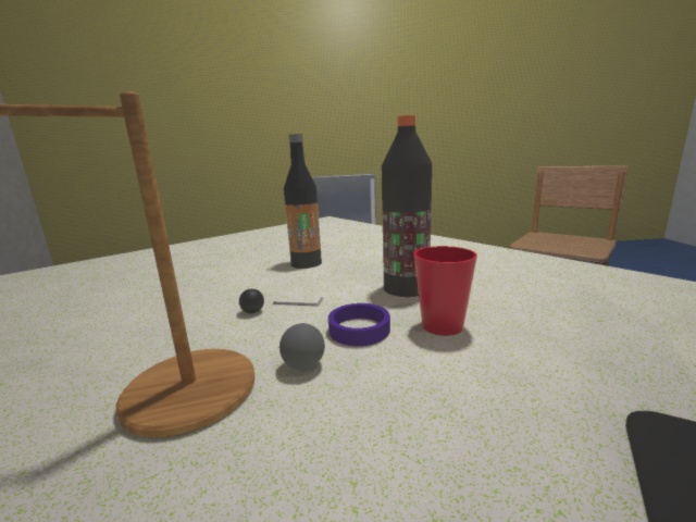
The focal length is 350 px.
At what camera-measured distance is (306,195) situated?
78.4cm

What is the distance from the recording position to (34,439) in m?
0.348

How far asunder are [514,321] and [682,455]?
259mm

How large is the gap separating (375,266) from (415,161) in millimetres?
304

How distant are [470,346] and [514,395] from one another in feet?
0.334

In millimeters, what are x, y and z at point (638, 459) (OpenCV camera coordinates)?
(235, 160, 284)

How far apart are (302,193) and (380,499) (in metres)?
0.622

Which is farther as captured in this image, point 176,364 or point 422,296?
point 422,296

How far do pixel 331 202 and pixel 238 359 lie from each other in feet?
5.937

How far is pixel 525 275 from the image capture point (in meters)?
0.719

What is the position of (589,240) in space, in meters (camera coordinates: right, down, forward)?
(1.320, -0.110, 1.918)

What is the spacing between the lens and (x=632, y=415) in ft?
1.076

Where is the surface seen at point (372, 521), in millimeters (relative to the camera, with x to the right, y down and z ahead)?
(18, 189, 256)

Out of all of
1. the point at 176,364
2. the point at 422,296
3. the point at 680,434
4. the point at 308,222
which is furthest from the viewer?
the point at 308,222

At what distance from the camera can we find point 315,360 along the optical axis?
1.387ft

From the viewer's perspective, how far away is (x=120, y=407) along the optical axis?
367mm

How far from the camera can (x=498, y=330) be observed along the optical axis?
512 mm

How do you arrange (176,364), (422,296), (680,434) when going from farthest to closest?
(422,296) → (176,364) → (680,434)

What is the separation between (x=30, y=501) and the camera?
0.283 metres

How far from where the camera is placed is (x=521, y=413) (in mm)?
351

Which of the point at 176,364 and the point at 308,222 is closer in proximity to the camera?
the point at 176,364

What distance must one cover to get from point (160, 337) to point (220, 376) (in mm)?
189

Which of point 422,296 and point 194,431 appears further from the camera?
point 422,296
